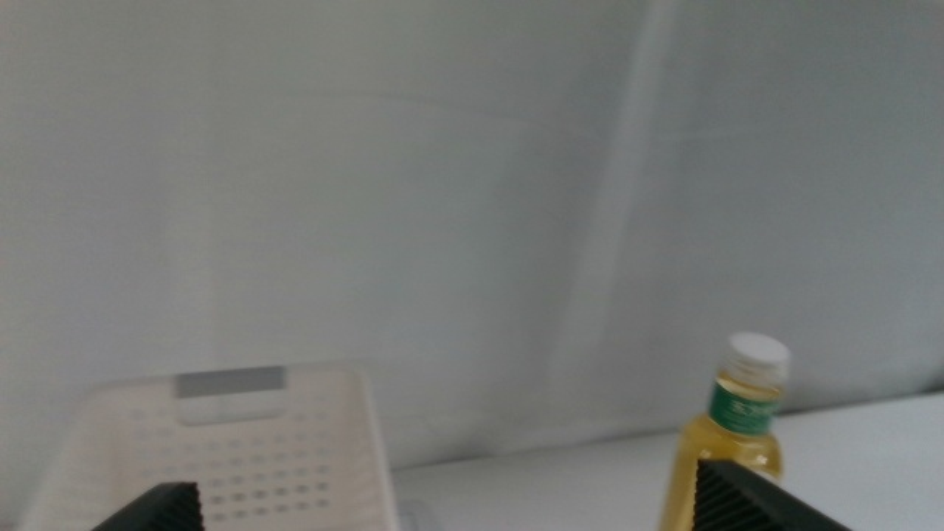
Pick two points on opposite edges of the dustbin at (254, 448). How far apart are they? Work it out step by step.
Physical size ~ 18.9 cm
Opposite edges: (61, 448), (382, 448)
Apparent size = 382 - 61 = 321 px
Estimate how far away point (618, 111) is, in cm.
49.3
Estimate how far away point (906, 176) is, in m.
0.62
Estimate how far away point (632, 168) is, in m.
0.52
